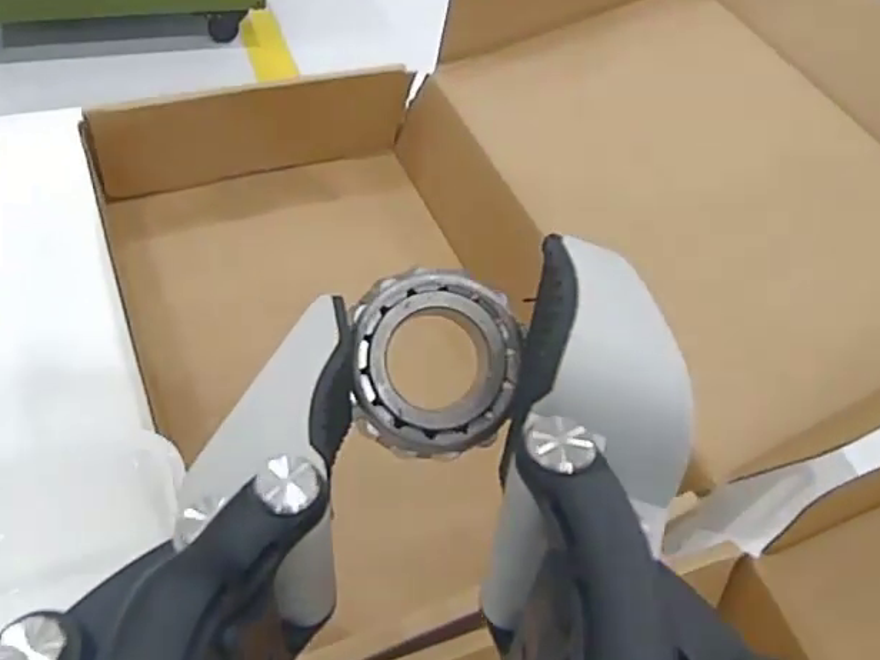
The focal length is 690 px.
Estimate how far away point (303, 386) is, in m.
0.104
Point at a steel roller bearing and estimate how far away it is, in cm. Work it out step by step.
Position in the image: (407, 427)
Edge pixels: (436, 269), (436, 456)
Span in the image = 456 − 269 = 187 px
True span ≈ 3.3 cm
Depth = focal length × true span / span in the image = 690 × 3.3 / 187 = 12.2 cm
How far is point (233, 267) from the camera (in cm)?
40.5
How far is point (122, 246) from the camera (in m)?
0.405
